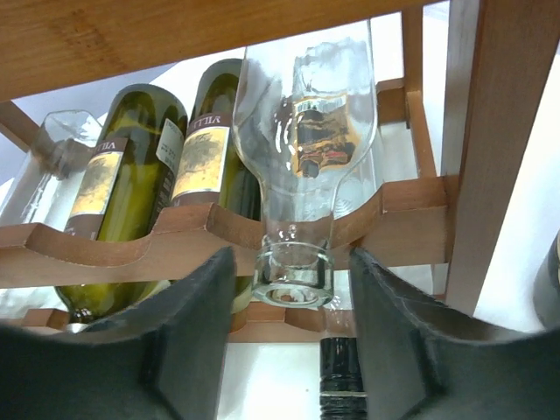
- distance from camera to the spot at pixel column 530, row 275 (mm)? Answer in a sentence.
- The spot at pixel column 530, row 275 is at a depth of 247 millimetres.
- Depth reading at the spot at pixel column 328, row 338 (mm)? Answer in a sentence.
- Seen from the camera, the spot at pixel column 328, row 338 lies at a depth of 221 millimetres.
- Which object lies further away from the lens, the spot at pixel column 328, row 138 or the spot at pixel column 180, row 30? Answer in a sentence.
- Of the spot at pixel column 328, row 138 and the spot at pixel column 180, row 30, the more remote from the camera is the spot at pixel column 328, row 138.
